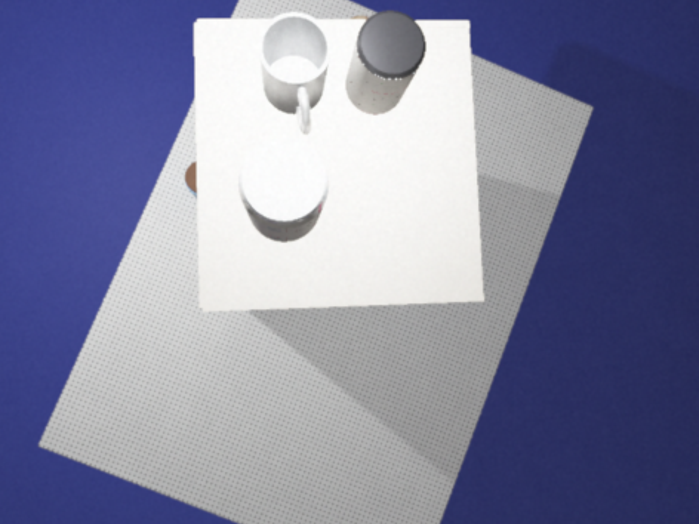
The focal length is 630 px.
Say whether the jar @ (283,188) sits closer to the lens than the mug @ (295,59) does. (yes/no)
yes
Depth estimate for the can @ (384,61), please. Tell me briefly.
The can @ (384,61) has a depth from the camera of 57.6cm.
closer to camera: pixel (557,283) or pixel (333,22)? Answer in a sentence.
Comparing pixel (557,283) with pixel (333,22), the nearer to the camera is pixel (333,22).
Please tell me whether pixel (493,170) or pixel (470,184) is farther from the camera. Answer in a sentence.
Seen from the camera, of pixel (493,170) and pixel (470,184) the further one is pixel (493,170).
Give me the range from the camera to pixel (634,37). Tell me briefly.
The z-distance from the camera to pixel (634,37) is 238.7cm.
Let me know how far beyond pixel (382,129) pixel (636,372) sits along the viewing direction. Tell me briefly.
Along the viewing axis, pixel (636,372) lies beyond pixel (382,129) by 160.9cm.
